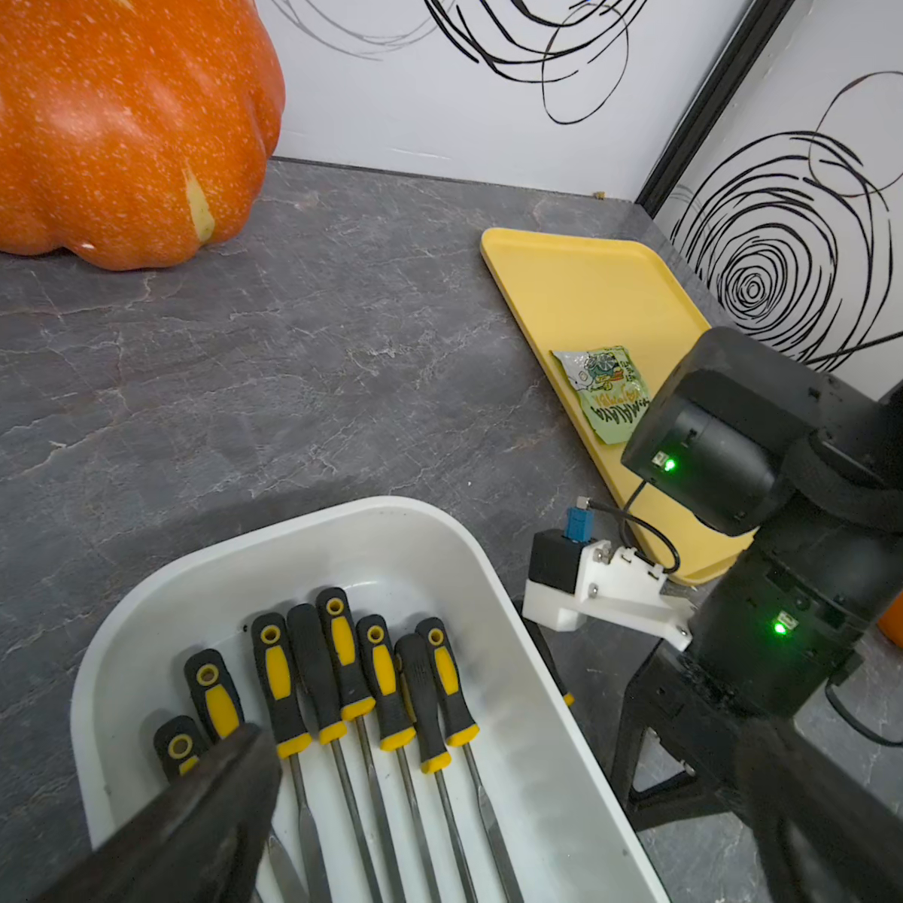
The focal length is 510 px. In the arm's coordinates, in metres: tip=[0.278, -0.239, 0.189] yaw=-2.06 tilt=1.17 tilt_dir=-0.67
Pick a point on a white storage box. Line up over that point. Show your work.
White storage box: pixel (409, 566)
Spot straight below the gripper: (344, 823)
Gap right in the image: about 0.011 m
Gap up in the image: about 0.113 m
Image right, in the arm's axes = (cos(yaw), sin(yaw)) = (cos(-2.06), sin(-2.06)) = (-0.470, -0.883)
Image up, in the arm's axes = (-sin(yaw), cos(yaw)) = (0.883, -0.470)
Move = gap right * image right + gap up * image up = 0.011 * (-0.470, -0.883) + 0.113 * (0.883, -0.470) = (0.095, -0.063) m
Target = tip + move = (0.278, -0.239) + (0.095, -0.063) = (0.373, -0.302) m
Length of the move = sqrt(0.095^2 + (-0.063)^2) = 0.114 m
Already lined up (within 0.02 m)? 0.114 >= 0.02, so no
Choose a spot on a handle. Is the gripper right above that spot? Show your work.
Handle: pixel (269, 625)
Spot straight below the gripper: (344, 823)
Gap right in the image: about -0.052 m
Gap up in the image: about 0.073 m
Image right, in the arm's axes = (cos(yaw), sin(yaw)) = (cos(-2.06), sin(-2.06)) = (-0.470, -0.883)
Image up, in the arm's axes = (-sin(yaw), cos(yaw)) = (0.883, -0.470)
Move = gap right * image right + gap up * image up = -0.052 * (-0.470, -0.883) + 0.073 * (0.883, -0.470) = (0.089, 0.012) m
Target = tip + move = (0.278, -0.239) + (0.089, 0.012) = (0.367, -0.227) m
Length of the move = sqrt(0.089^2 + 0.012^2) = 0.090 m
Lined up (within 0.02 m)? 0.090 >= 0.02, so no
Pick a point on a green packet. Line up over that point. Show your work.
Green packet: pixel (600, 371)
Spot straight below the gripper: (344, 823)
Gap right in the image: about 0.166 m
Gap up in the image: about 0.329 m
Image right, in the arm's axes = (cos(yaw), sin(yaw)) = (cos(-2.06), sin(-2.06)) = (-0.470, -0.883)
Image up, in the arm's axes = (-sin(yaw), cos(yaw)) = (0.883, -0.470)
Move = gap right * image right + gap up * image up = 0.166 * (-0.470, -0.883) + 0.329 * (0.883, -0.470) = (0.212, -0.301) m
Target = tip + move = (0.278, -0.239) + (0.212, -0.301) = (0.490, -0.540) m
Length of the move = sqrt(0.212^2 + (-0.301)^2) = 0.368 m
Already lined up (within 0.02 m)? 0.368 >= 0.02, so no
